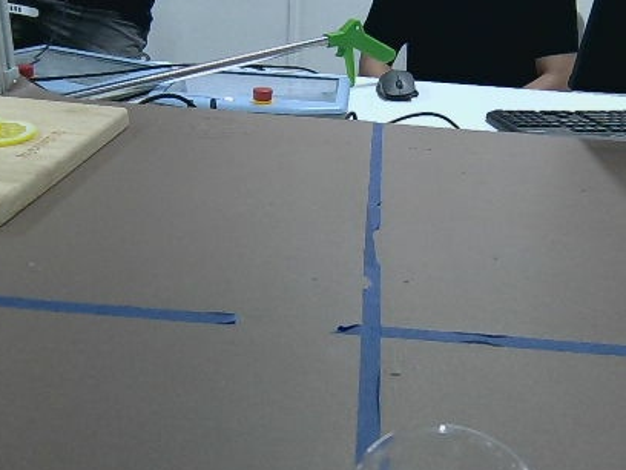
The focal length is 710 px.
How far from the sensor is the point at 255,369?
1.111 ft

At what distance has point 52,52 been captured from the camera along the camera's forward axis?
1271 millimetres

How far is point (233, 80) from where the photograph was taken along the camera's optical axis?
1176mm

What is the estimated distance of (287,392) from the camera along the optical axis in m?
0.32

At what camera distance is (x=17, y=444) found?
28.5 centimetres

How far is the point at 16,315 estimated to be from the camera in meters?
0.37

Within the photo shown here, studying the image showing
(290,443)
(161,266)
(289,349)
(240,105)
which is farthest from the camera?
(240,105)

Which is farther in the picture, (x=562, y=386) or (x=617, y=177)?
(x=617, y=177)

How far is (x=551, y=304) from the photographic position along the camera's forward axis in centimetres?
41.0

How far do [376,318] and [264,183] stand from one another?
0.683 ft

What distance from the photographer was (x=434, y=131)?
71.8cm

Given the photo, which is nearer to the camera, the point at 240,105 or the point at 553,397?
the point at 553,397

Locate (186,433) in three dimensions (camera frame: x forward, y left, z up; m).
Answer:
(0.296, 0.053, -0.083)

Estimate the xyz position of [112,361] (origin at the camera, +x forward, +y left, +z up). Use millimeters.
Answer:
(339, 94, -60)

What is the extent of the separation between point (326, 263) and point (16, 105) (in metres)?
0.37

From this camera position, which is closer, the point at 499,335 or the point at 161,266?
the point at 499,335

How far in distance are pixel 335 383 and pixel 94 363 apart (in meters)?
0.11

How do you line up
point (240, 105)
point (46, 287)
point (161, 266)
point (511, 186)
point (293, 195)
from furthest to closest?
point (240, 105) > point (511, 186) > point (293, 195) > point (161, 266) > point (46, 287)

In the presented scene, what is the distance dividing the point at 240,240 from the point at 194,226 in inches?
1.47

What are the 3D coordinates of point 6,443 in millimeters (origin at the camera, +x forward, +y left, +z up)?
(286, 122, -83)

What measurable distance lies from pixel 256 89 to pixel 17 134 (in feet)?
1.71

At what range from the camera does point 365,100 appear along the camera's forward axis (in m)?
1.24

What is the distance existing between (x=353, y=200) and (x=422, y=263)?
109mm
